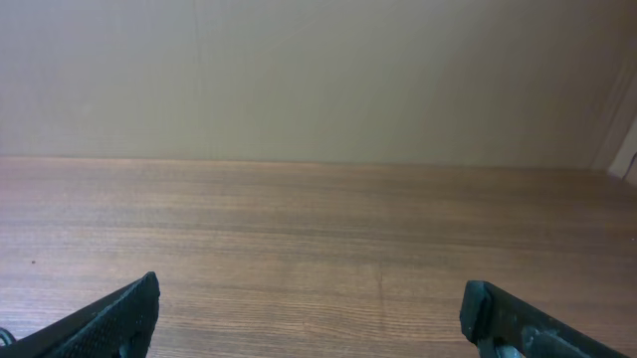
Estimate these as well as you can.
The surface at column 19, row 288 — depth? 33.7 centimetres.
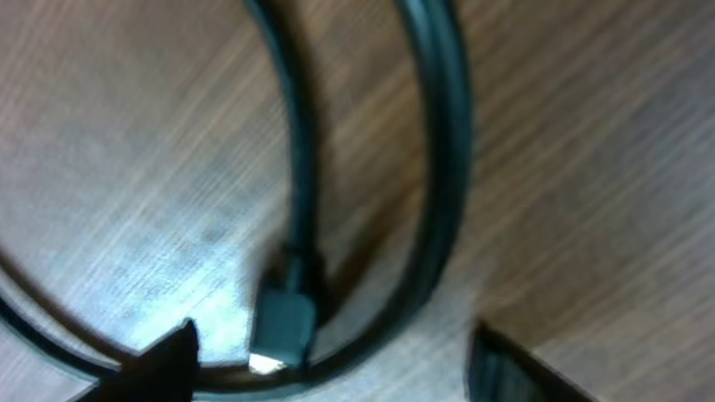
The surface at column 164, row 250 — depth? 11.5 centimetres.
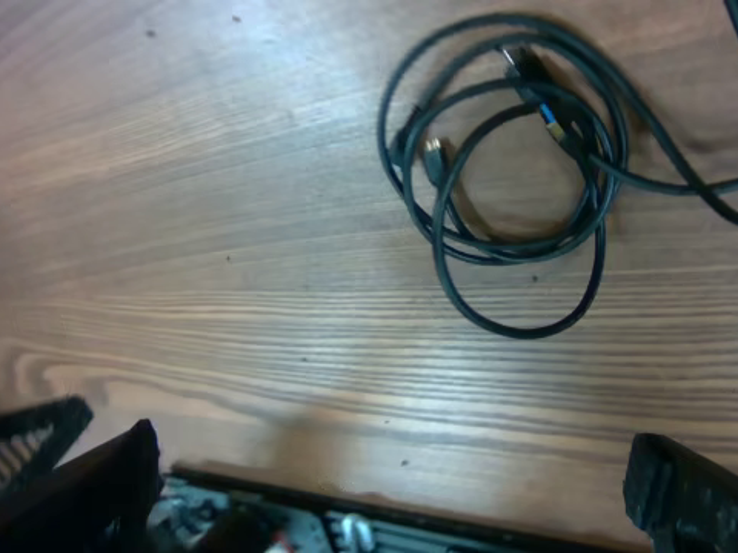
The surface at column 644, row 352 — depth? 29.9 centimetres.
